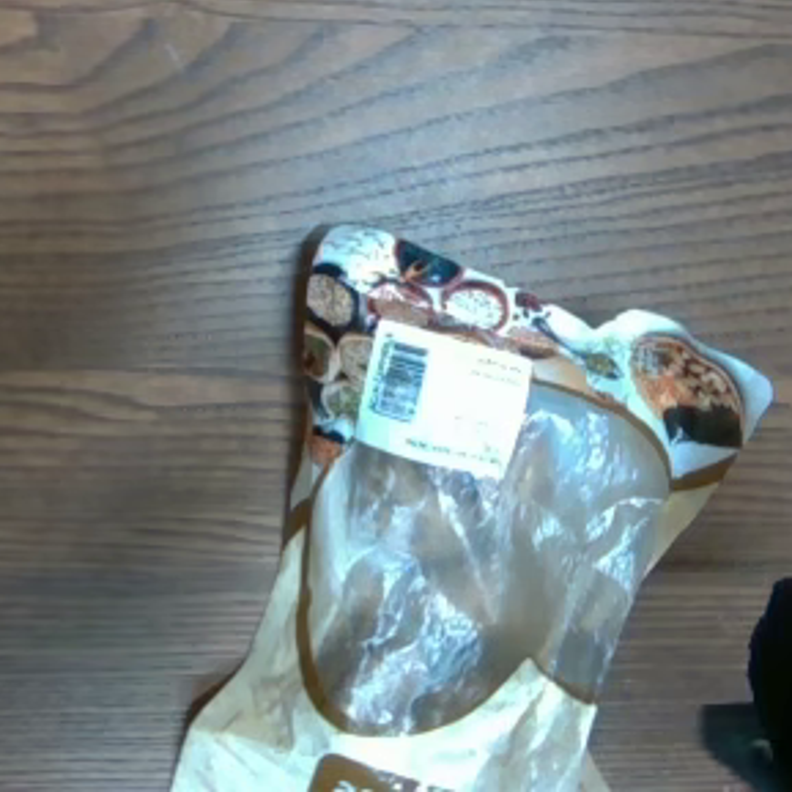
Does the white barcode label at 448,385 have a width larger than 3.3 cm? Answer yes or no.

Yes

